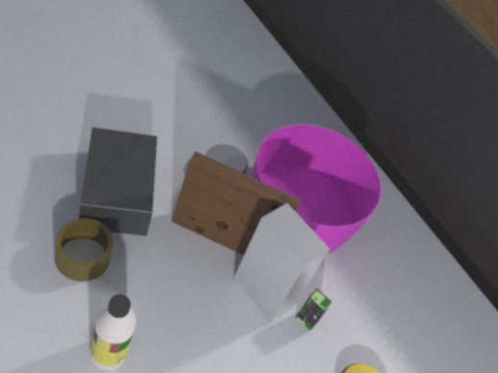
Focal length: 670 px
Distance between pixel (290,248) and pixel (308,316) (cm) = 18cm
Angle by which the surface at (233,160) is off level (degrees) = 0 degrees
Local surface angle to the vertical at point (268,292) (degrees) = 0 degrees
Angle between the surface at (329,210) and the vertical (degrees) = 90 degrees
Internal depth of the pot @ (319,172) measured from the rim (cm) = 11cm
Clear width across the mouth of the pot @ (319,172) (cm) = 23cm
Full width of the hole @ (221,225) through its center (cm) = 2cm
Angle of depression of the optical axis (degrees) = 49 degrees
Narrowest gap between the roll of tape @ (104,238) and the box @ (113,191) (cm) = 1cm
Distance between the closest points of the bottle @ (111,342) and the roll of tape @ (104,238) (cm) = 10cm
